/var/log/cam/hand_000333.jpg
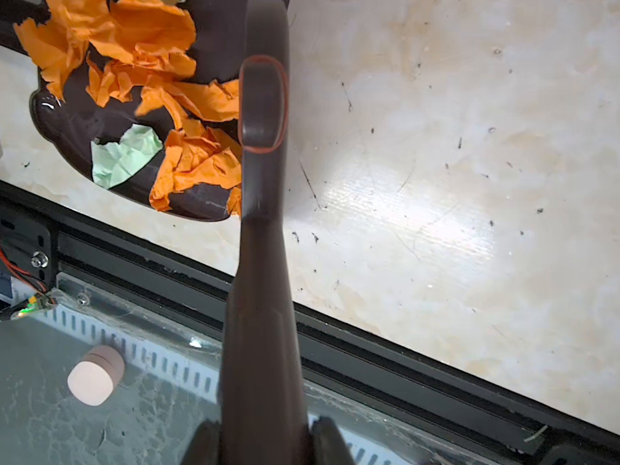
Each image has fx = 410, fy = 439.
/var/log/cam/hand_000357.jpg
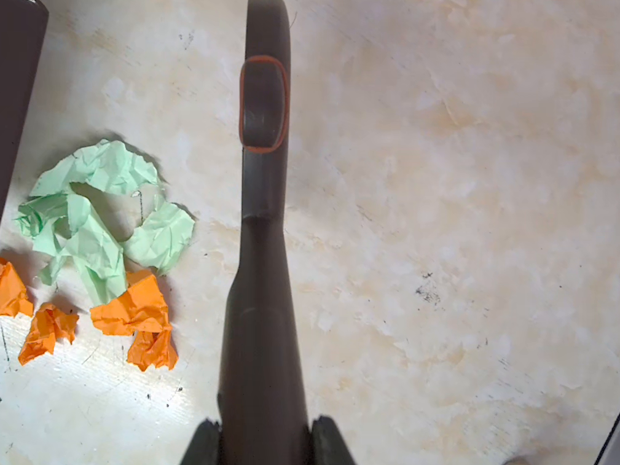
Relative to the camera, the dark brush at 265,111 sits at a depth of 16 cm.
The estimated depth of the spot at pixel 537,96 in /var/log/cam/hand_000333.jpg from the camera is 23 cm.
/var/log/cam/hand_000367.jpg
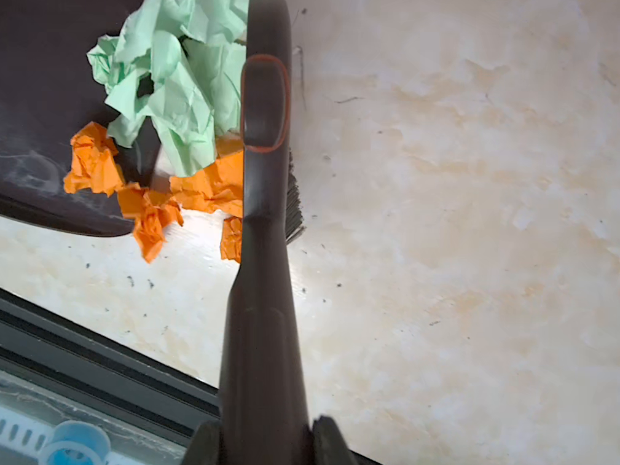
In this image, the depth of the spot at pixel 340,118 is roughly 26 cm.
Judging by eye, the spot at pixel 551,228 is 31 cm from the camera.
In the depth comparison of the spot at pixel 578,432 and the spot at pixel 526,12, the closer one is the spot at pixel 526,12.
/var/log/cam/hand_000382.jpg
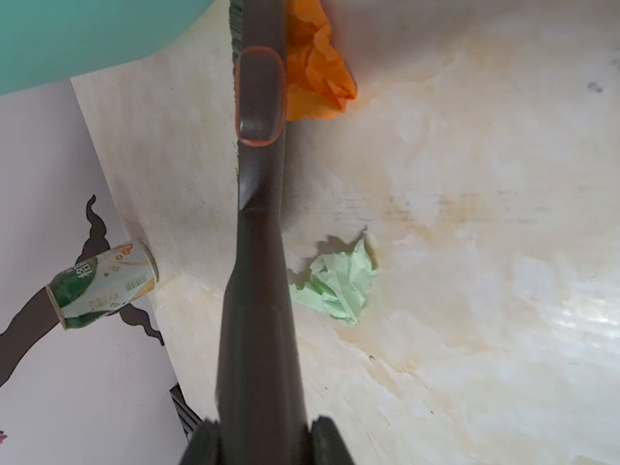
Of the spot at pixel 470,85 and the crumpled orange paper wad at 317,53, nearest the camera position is the spot at pixel 470,85.
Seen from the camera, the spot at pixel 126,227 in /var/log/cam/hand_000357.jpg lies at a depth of 31 cm.
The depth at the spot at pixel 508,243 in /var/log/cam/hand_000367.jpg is 31 cm.
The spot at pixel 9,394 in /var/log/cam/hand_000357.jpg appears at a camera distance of 30 cm.
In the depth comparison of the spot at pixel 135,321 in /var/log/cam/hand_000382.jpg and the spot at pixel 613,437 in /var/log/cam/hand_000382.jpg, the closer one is the spot at pixel 613,437 in /var/log/cam/hand_000382.jpg.
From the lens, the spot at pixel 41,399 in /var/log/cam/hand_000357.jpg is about 31 cm away.
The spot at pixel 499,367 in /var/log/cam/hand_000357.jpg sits 43 cm from the camera.
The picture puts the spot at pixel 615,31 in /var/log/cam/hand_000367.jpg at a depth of 26 cm.
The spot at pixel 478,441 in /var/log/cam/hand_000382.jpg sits 21 cm from the camera.
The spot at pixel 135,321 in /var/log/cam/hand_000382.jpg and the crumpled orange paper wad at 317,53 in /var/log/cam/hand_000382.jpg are 60 cm apart.
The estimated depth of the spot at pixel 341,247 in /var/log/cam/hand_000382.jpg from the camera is 23 cm.
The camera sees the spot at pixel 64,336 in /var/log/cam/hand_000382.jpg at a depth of 59 cm.
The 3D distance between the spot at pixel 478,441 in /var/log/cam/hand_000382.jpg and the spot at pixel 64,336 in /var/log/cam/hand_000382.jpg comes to 58 cm.
